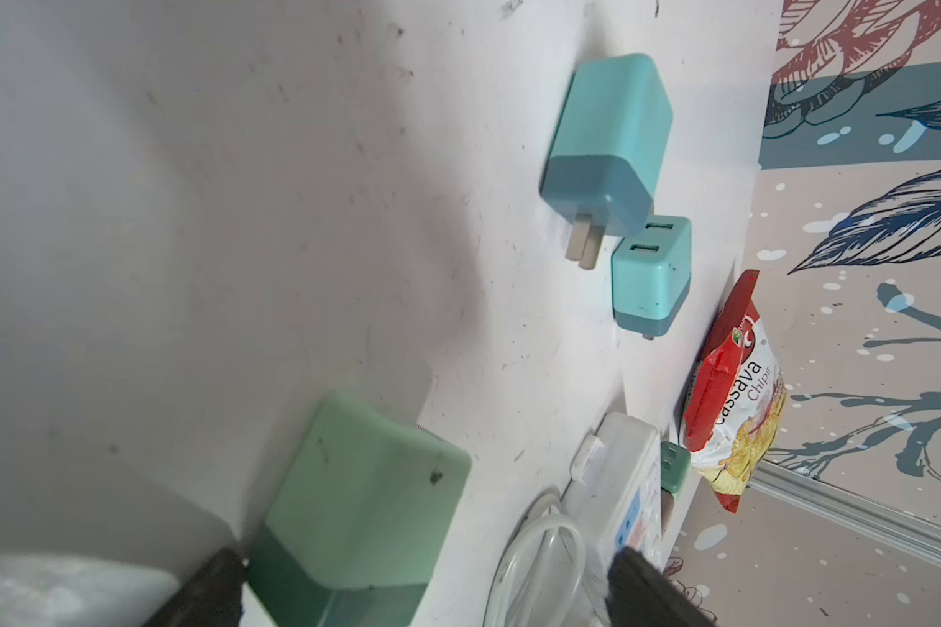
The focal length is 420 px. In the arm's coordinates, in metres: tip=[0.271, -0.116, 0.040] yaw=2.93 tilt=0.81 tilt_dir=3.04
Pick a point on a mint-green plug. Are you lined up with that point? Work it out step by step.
Mint-green plug: at (364, 526)
Spot straight below the gripper: (403, 556)
Gap right in the image ≈ -0.009 m
Gap up in the image ≈ 0.013 m
Image right, in the arm's axes = (cos(yaw), sin(yaw)) = (cos(2.93), sin(2.93)) = (-0.978, 0.210)
Image up, in the arm's axes = (-sin(yaw), cos(yaw)) = (-0.210, -0.978)
Move = gap right × image right + gap up × image up = -0.009 × (-0.978, 0.210) + 0.013 × (-0.210, -0.978) = (0.006, -0.015) m
Target = tip + move = (0.271, -0.116) + (0.006, -0.015) = (0.277, -0.131) m
Distance to move = √(0.006² + (-0.015)²) = 0.016 m
Lined up (within 0.02 m)? 0.016 < 0.02, so yes
